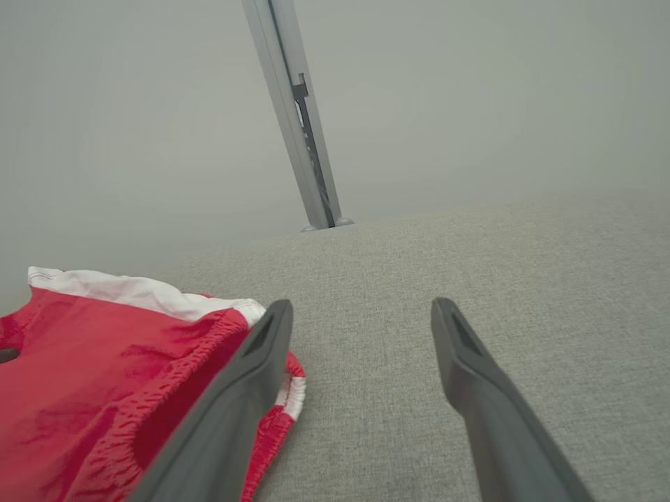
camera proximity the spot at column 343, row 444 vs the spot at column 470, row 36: The spot at column 343, row 444
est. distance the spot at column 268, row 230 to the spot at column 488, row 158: 44.4cm
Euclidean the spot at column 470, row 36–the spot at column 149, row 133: 55.3cm
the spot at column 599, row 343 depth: 17.3cm
